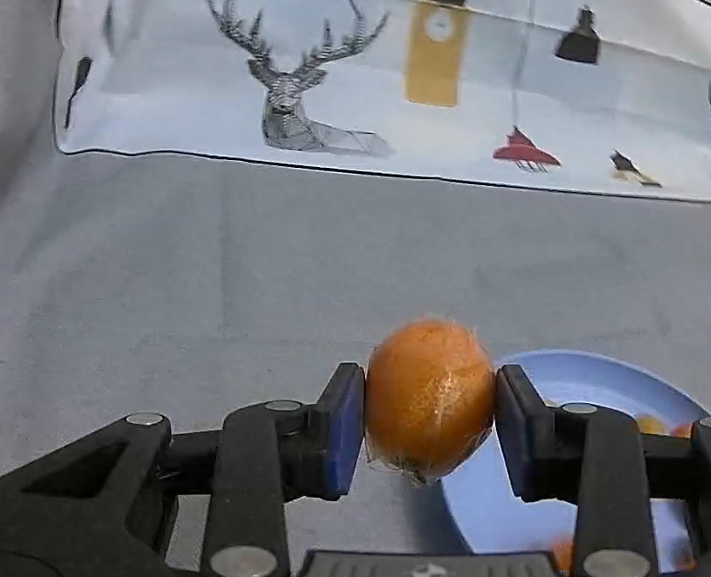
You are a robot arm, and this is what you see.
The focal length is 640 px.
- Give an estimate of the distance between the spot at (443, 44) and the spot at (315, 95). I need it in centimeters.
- Estimated: 15.0cm.
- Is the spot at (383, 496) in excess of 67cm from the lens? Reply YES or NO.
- NO
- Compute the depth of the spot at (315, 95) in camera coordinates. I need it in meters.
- Around 0.612m.
